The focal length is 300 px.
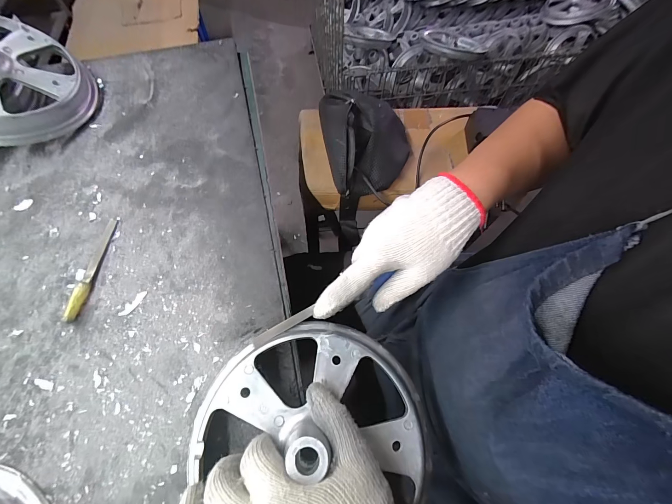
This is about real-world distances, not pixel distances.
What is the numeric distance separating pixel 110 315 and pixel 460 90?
1152 mm

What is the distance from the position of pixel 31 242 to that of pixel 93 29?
1.405 m

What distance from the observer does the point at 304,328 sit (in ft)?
1.036

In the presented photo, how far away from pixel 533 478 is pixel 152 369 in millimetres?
345

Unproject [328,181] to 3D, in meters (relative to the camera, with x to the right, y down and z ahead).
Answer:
(-0.013, -0.123, 0.520)

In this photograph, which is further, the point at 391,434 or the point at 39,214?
the point at 39,214

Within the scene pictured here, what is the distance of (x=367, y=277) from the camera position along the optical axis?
0.291m

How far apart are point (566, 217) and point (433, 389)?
0.730ft

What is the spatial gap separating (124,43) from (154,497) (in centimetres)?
164.2

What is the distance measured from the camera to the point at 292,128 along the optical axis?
4.762 ft

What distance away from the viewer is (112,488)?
0.851 feet

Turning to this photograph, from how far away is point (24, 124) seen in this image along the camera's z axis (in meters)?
0.373

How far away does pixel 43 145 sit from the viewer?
404mm

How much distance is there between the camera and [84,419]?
11.06 inches

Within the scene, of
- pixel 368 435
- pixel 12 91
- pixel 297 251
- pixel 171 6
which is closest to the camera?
pixel 368 435

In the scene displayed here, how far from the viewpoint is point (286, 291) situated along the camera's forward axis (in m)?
0.343

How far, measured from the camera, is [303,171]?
54.6 cm

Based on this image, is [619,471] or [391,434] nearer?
[619,471]

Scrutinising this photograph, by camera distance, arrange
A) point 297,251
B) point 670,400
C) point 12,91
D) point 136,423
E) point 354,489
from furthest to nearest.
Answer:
point 297,251 → point 12,91 → point 136,423 → point 354,489 → point 670,400

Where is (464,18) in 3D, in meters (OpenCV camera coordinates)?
(0.477, -0.869, 1.109)

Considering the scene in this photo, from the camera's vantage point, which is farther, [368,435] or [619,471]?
[368,435]

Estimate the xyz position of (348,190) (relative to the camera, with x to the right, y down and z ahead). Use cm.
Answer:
(2.2, -10.6, 50.9)

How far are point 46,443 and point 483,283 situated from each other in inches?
17.20
